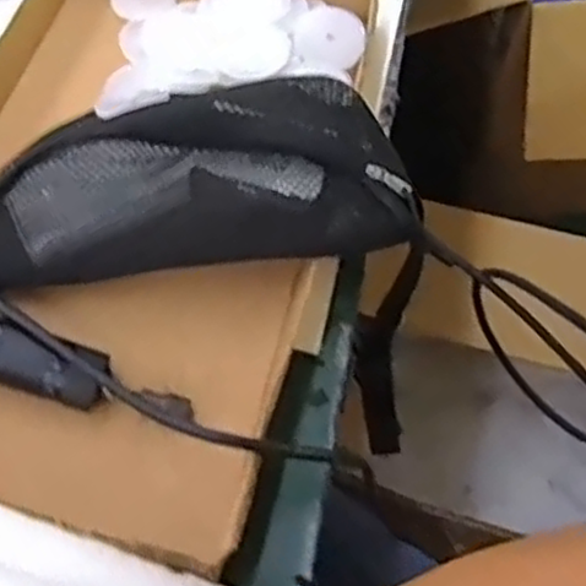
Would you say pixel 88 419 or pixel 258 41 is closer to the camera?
pixel 88 419

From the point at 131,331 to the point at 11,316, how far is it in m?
0.074

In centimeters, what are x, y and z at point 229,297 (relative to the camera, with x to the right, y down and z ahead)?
(-4.0, 0.1, 52.6)

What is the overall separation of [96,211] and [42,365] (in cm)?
9.3

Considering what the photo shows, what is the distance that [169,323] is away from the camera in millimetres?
521

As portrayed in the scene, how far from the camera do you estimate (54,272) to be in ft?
1.706

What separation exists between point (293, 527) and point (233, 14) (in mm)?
353

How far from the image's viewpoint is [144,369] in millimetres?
508

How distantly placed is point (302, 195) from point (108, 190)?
11.5 centimetres

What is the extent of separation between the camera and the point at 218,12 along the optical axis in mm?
608

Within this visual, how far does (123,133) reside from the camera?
479mm

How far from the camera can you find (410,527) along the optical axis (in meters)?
0.734

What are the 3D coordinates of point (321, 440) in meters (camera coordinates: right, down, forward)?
(0.014, 0.078, 0.493)

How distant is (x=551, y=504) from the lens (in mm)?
1072

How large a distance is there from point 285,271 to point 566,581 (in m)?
0.220

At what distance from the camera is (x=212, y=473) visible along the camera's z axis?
485mm

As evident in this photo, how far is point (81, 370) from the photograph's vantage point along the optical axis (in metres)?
0.472

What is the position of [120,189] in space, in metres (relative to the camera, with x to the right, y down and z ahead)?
(-0.103, -0.062, 0.497)

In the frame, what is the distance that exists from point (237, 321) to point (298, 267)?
4.9cm
